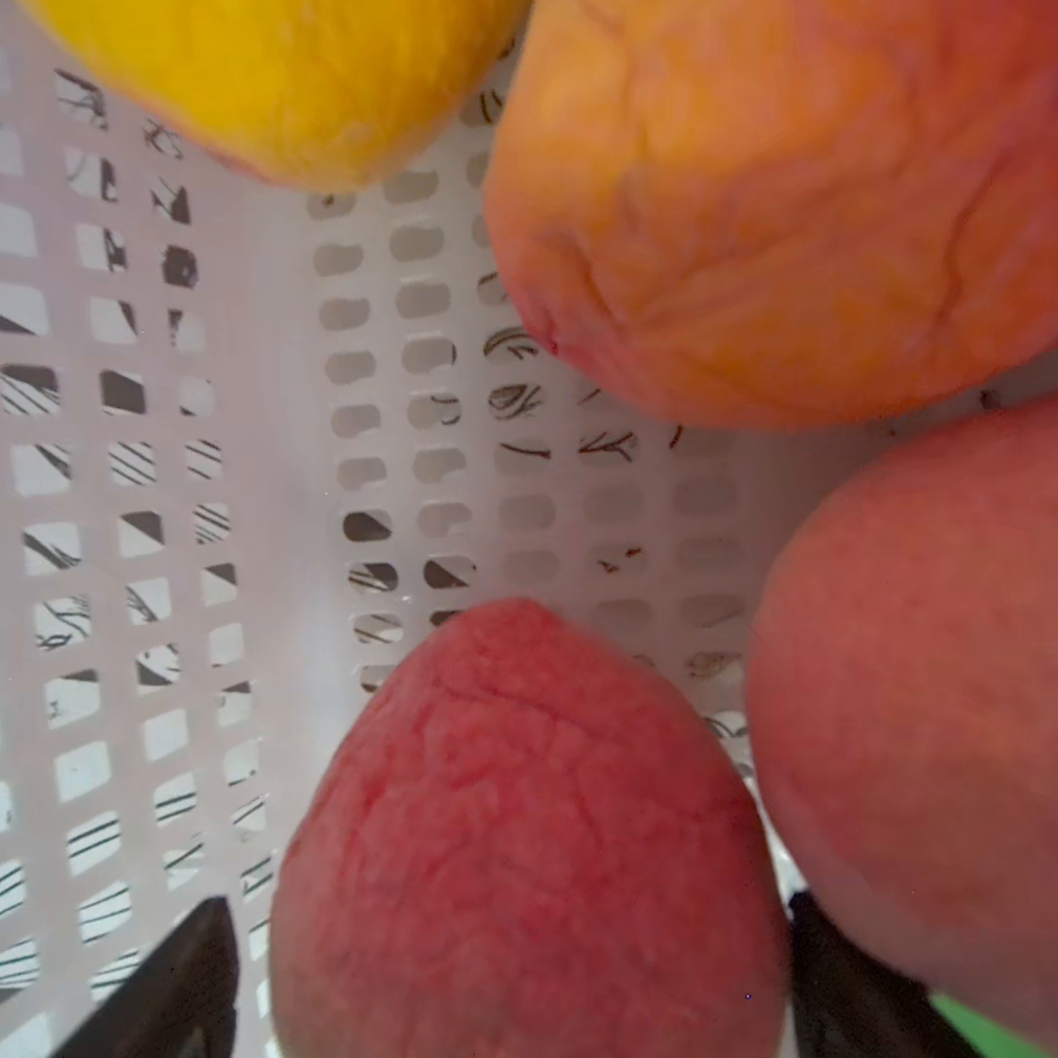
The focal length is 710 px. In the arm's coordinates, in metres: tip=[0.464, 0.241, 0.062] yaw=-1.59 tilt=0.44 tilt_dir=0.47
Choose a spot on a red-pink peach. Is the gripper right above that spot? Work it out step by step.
Red-pink peach: pixel (522, 878)
Where the gripper would land: (513, 942)
Offset right in the picture: about 0.006 m
Offset up in the picture: about 0.019 m
Picture right, in the arm's axes = (cos(yaw), sin(yaw)) = (cos(-1.59), sin(-1.59)) = (-0.019, -1.000)
Picture up, in the arm's axes = (-sin(yaw), cos(yaw)) = (1.000, -0.019)
Move = offset right * picture right + offset up * picture up = 0.006 * (-0.019, -1.000) + 0.019 * (1.000, -0.019) = (0.019, -0.006) m
Goal = tip + move = (0.464, 0.241) + (0.019, -0.006) = (0.483, 0.235) m
Distance to move = sqrt(0.019^2 + (-0.006)^2) = 0.01992 m
Lined up (within 0.02 m)? 0.01992 < 0.02, so yes
